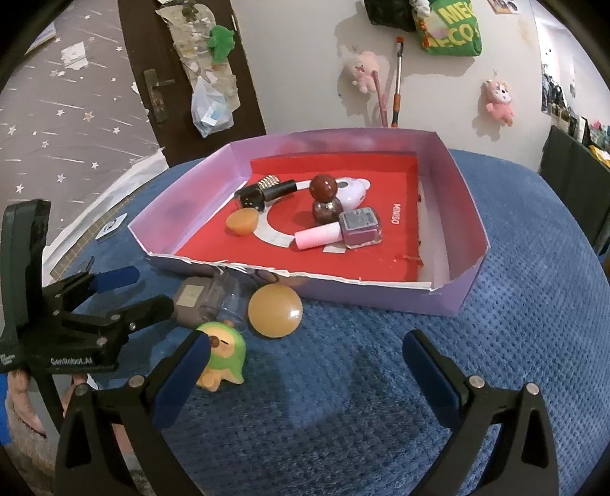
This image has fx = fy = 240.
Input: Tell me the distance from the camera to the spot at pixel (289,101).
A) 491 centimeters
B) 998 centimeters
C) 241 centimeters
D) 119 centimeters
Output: D
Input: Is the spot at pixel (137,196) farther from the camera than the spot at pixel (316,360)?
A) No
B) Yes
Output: B
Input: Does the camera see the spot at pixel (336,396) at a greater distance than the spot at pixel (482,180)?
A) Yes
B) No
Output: B
